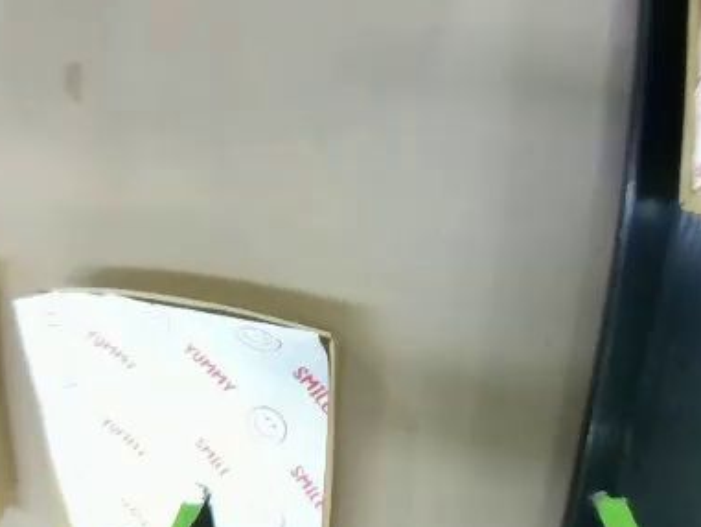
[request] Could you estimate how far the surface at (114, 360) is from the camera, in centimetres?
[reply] about 26.8 centimetres
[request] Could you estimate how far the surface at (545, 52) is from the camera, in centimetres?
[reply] about 20.7 centimetres
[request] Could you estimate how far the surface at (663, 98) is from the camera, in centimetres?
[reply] about 17.9 centimetres
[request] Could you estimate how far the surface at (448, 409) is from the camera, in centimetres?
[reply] about 23.7 centimetres
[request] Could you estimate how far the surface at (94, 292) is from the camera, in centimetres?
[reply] about 25.2 centimetres
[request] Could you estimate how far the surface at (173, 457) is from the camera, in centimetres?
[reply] about 28.1 centimetres
